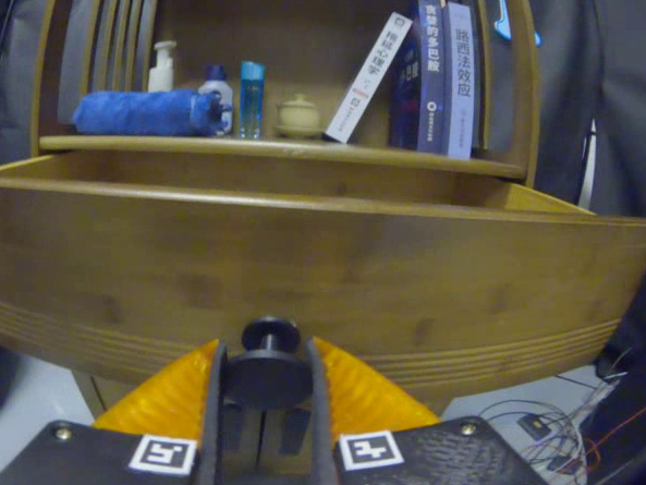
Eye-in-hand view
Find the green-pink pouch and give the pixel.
Not in this picture.
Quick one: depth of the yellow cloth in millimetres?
Not in frame.
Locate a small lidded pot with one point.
(x=299, y=116)
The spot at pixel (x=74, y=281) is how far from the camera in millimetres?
136 millimeters.
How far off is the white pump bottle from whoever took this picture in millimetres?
479 millimeters.
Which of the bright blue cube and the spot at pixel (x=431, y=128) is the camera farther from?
Not found.
